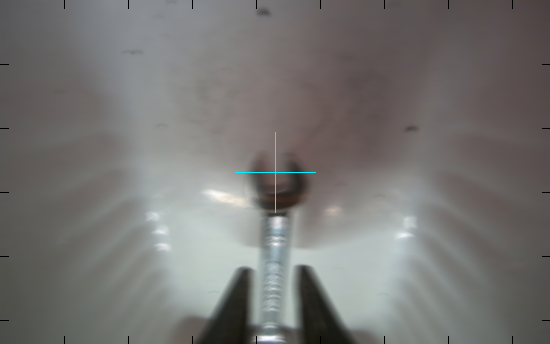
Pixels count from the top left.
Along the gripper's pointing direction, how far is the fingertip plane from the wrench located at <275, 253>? 1.7 cm.
